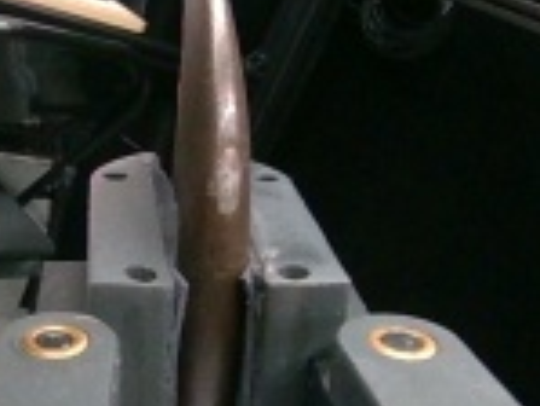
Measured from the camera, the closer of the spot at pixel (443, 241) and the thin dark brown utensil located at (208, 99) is the thin dark brown utensil located at (208, 99).
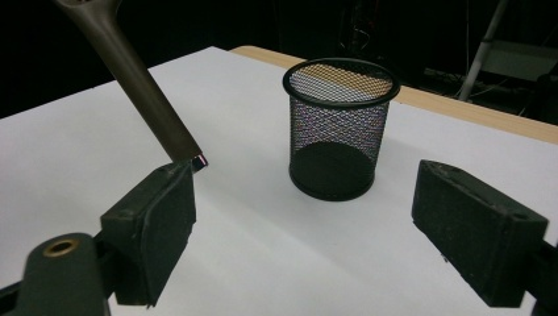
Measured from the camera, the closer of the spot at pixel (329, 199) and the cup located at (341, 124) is the cup located at (341, 124).
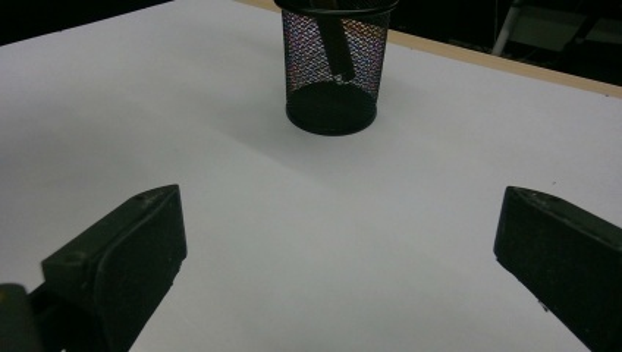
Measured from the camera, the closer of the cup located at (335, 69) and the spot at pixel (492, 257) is the spot at pixel (492, 257).
